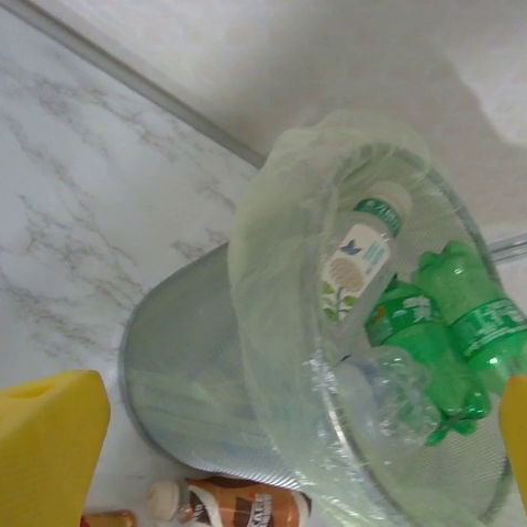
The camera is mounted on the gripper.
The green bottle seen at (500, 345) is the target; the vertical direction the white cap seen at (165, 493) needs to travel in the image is up.
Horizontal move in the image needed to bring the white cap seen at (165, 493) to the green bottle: right.
